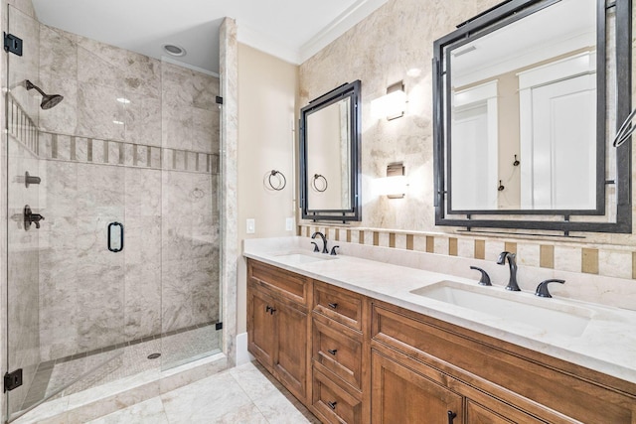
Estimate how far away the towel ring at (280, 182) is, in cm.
262.9
